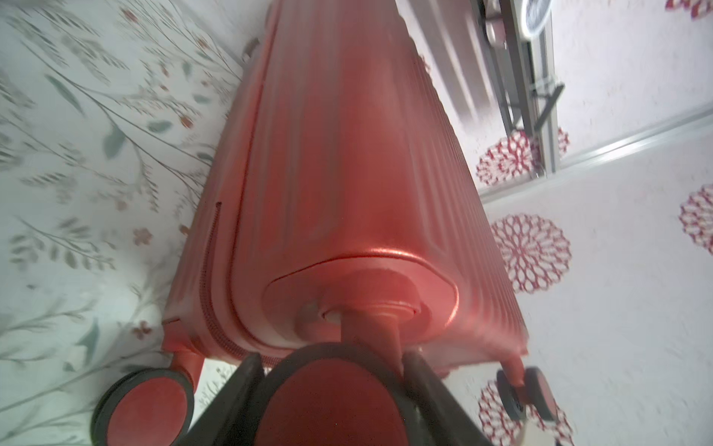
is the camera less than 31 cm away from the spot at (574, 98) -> no
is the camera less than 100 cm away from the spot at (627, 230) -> yes
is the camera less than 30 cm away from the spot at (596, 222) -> no
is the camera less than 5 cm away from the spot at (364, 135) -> no
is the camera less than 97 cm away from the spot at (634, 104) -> yes
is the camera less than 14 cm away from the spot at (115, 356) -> no
